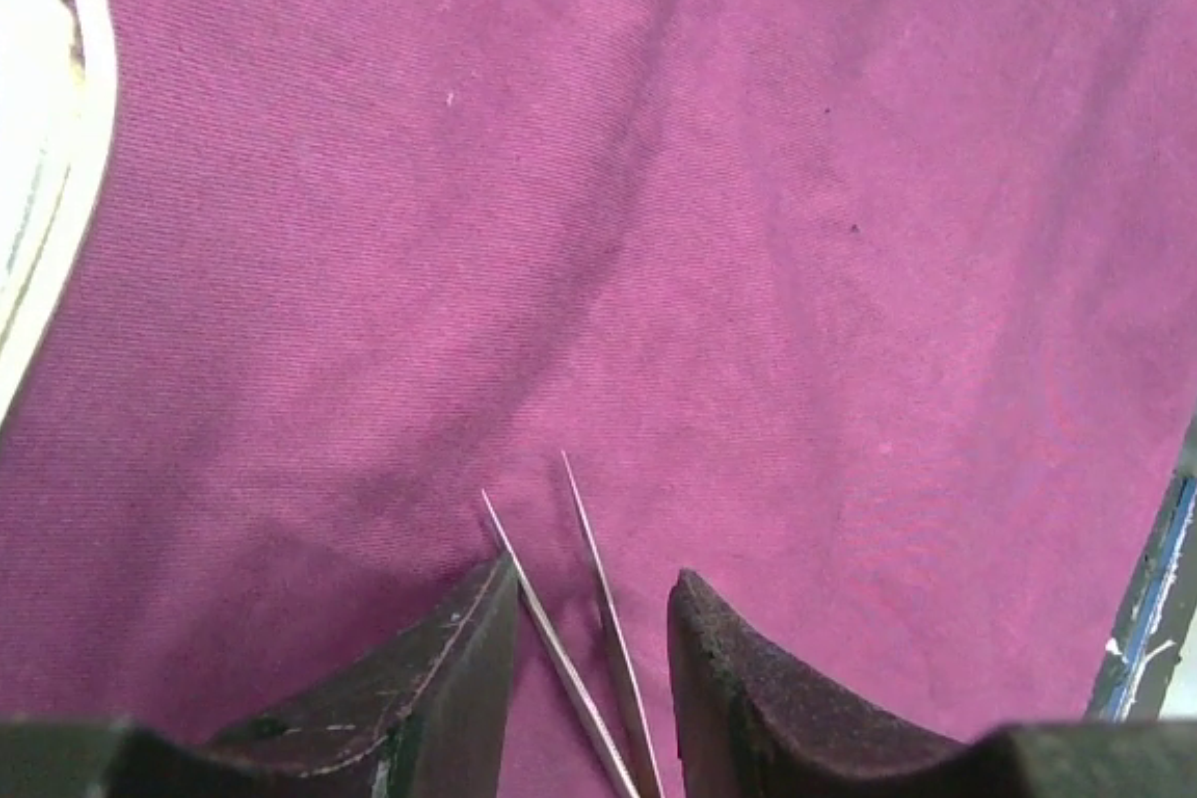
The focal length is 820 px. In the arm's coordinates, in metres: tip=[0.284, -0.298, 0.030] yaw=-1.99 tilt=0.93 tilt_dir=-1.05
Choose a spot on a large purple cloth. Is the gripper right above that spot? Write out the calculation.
Large purple cloth: at (855, 271)
Going straight down, the gripper lands at: (550, 572)
Offset right in the picture ≈ 0.087 m
Offset up in the picture ≈ 0.062 m
Picture right, in the arm's axes = (cos(yaw), sin(yaw)) = (cos(-1.99), sin(-1.99)) = (-0.407, -0.913)
Picture up, in the arm's axes = (-sin(yaw), cos(yaw)) = (0.913, -0.407)
Move = offset right · picture right + offset up · picture up = 0.087 · (-0.407, -0.913) + 0.062 · (0.913, -0.407) = (0.021, -0.105) m
New position = tip + move = (0.284, -0.298) + (0.021, -0.105) = (0.305, -0.403) m
Length of the move = √(0.021² + (-0.105)²) = 0.107 m
Lined up (within 0.02 m)? 0.107 ≥ 0.02, so no
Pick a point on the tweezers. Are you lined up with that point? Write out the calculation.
Tweezers: at (634, 774)
Going straight down, the gripper lands at: (550, 572)
Offset right in the picture ≈ 0.022 m
Offset up in the picture ≈ -0.050 m
Picture right, in the arm's axes = (cos(yaw), sin(yaw)) = (cos(-1.99), sin(-1.99)) = (-0.407, -0.913)
Picture up, in the arm's axes = (-sin(yaw), cos(yaw)) = (0.913, -0.407)
Move = offset right · picture right + offset up · picture up = 0.022 · (-0.407, -0.913) + (-0.050) · (0.913, -0.407) = (-0.055, 0.000) m
New position = tip + move = (0.284, -0.298) + (-0.055, 0.000) = (0.229, -0.298) m
Length of the move = √((-0.055)² + 0.000²) = 0.055 m
Lined up (within 0.02 m)? 0.055 ≥ 0.02, so no
